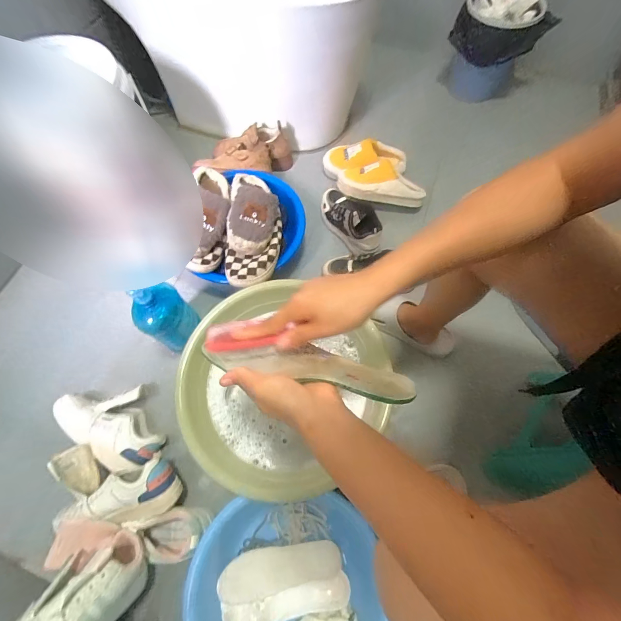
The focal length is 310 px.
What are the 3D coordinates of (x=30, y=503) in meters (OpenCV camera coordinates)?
(-0.573, 0.394, 0.637)

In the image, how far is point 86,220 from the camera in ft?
2.454

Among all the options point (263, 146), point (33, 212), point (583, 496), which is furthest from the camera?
point (263, 146)

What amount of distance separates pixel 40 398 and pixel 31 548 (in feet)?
0.954

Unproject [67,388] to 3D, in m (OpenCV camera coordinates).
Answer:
(-0.571, 0.183, 0.734)

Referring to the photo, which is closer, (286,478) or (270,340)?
(270,340)

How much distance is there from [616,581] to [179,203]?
2.935 feet

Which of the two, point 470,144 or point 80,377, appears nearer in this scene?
point 80,377

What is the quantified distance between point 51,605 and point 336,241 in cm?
87.4

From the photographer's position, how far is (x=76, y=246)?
2.535 feet

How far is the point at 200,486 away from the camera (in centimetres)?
64.7

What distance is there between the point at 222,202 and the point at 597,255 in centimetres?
66.4

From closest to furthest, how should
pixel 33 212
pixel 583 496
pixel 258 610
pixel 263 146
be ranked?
pixel 583 496 → pixel 258 610 → pixel 33 212 → pixel 263 146

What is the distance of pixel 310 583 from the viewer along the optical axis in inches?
22.44

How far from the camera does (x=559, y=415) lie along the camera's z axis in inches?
26.57

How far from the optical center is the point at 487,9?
89.0cm

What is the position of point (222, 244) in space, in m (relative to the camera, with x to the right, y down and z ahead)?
(-0.211, -0.159, 0.750)

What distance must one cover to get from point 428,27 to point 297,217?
0.942 metres

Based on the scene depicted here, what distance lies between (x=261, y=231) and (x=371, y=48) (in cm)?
84.6

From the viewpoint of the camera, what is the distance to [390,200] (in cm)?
85.8

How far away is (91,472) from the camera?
0.605 m

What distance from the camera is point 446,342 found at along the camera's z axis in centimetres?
74.3

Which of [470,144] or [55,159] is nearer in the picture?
[55,159]
